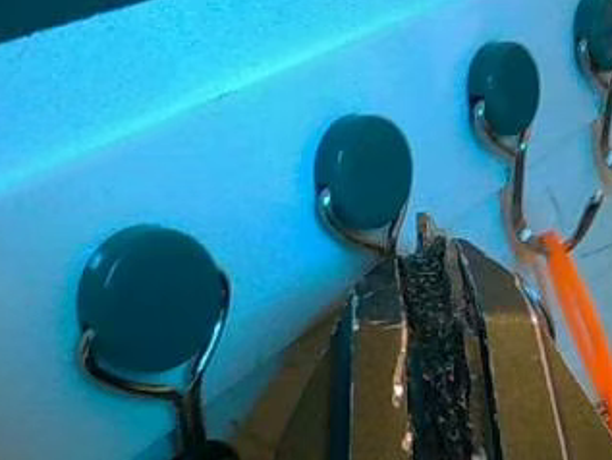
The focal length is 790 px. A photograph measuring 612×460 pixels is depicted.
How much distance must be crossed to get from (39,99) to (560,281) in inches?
4.24

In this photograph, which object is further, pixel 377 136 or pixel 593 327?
pixel 593 327

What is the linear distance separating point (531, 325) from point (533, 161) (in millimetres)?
96

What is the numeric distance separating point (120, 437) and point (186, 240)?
27mm

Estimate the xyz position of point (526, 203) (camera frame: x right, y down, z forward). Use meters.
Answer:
(0.048, -0.006, 0.171)

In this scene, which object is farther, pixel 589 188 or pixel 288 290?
pixel 589 188

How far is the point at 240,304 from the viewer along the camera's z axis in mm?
117

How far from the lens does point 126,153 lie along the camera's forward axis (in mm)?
104

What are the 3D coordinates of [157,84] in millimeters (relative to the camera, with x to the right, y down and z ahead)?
(-20, -20, 107)

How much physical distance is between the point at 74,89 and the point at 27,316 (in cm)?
2.8

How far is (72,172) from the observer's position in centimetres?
9.9

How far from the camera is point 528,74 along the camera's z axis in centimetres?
16.5

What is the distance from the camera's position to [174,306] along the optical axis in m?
0.104

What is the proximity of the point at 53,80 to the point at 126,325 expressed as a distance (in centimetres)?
3.2

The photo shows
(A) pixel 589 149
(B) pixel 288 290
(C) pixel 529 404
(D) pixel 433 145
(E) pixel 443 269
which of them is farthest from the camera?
(A) pixel 589 149

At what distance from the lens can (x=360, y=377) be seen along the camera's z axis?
82mm

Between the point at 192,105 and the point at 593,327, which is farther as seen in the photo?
the point at 593,327

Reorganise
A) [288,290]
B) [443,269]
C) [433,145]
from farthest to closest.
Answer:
[433,145]
[288,290]
[443,269]

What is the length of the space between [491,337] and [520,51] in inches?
3.74

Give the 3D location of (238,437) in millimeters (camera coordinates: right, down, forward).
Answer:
(-10, 30, 118)

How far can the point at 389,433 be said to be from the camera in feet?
0.245

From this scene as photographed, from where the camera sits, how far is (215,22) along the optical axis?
0.113 meters

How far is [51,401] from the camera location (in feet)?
0.324
